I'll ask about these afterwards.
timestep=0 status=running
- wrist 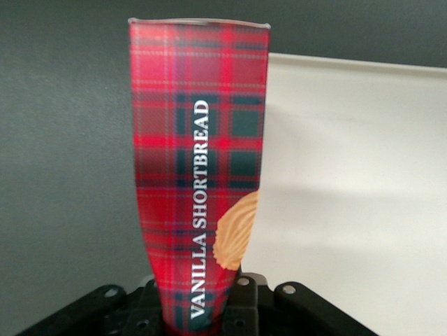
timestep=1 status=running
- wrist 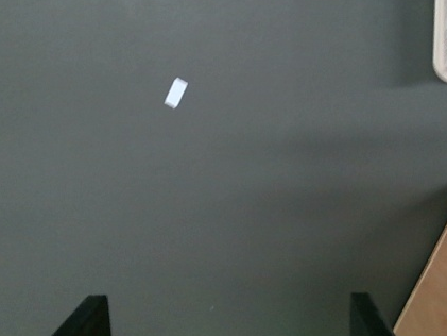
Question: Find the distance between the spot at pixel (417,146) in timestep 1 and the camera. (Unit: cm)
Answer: 57.2

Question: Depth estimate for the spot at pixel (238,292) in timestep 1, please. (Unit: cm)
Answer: 65.7

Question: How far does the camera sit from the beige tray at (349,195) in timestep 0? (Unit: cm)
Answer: 24.3

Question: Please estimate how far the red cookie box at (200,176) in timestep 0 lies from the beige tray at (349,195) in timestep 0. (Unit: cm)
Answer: 19.6

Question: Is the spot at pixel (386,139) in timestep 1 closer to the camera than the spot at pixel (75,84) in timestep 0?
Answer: no

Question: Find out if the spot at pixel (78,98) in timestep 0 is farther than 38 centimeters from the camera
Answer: no

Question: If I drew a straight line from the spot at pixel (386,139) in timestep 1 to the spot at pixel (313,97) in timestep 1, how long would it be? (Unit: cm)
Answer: 12.2

